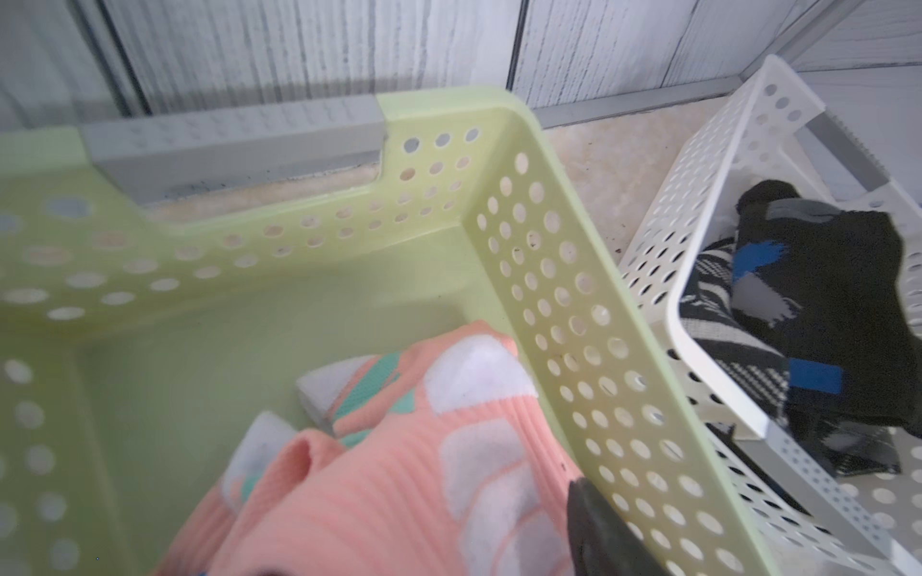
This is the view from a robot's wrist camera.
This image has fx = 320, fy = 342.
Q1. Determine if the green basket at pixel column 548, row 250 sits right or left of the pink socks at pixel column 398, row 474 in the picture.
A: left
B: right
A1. B

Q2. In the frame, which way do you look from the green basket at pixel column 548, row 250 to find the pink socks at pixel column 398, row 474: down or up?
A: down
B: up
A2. A

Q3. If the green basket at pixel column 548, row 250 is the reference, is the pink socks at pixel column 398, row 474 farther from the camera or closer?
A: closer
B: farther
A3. A

